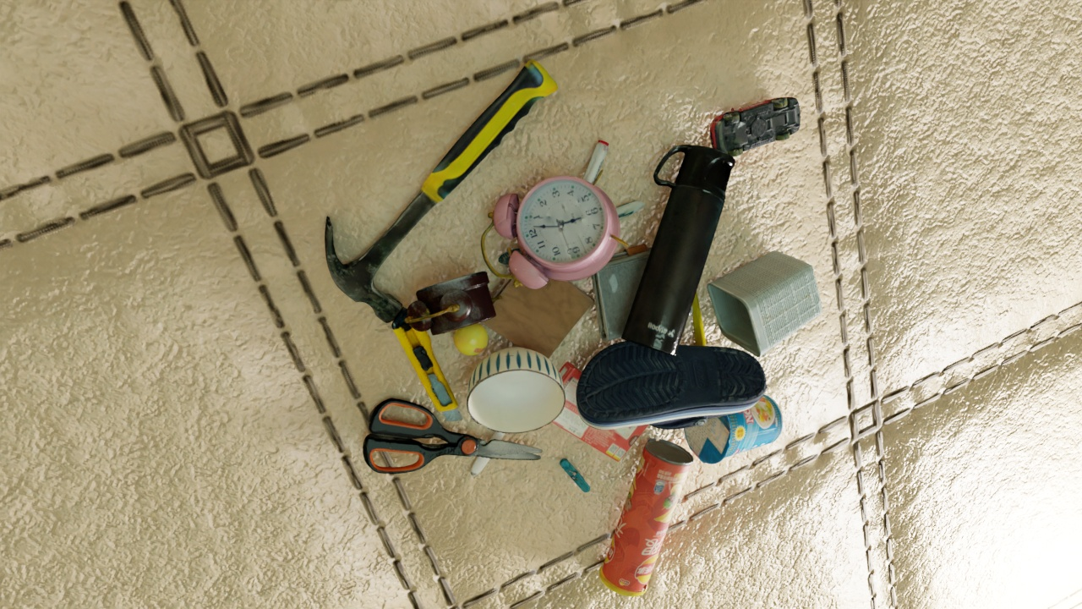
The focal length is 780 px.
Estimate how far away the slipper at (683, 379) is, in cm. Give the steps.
Opposite edges: (576, 388), (764, 372)
Physical size parallel to the image plane ≈ 24.0 cm
Size in the image = sqrt((764 - 576)^2 + (388 - 372)^2) = 189 px
Distance = focal length * physical size / size in the image = 780 * 24.0 / 189 = 99.0 cm
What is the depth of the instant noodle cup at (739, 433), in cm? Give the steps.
Opposite edges: (691, 450), (781, 412)
Physical size parallel to the image plane ≈ 13.4 cm
Size in the image = sqrt((781 - 691)^2 + (450 - 412)^2) = 98 px
Distance = focal length * physical size / size in the image = 780 * 13.4 / 98 = 106.7 cm
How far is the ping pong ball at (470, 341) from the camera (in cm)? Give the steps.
Opposite edges: (453, 339), (489, 339)
Physical size parallel to the image plane ≈ 4.2 cm
Size in the image = 489 - 453 = 36 px
Distance = focal length * physical size / size in the image = 780 * 4.2 / 36 = 91.0 cm
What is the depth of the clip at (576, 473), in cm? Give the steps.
Opposite edges: (561, 459), (588, 492)
Physical size parallel to the image plane ≈ 5.8 cm
Size in the image = sqrt((588 - 561)^2 + (492 - 459)^2) = 43 px
Distance = focal length * physical size / size in the image = 780 * 5.8 / 43 = 105.2 cm
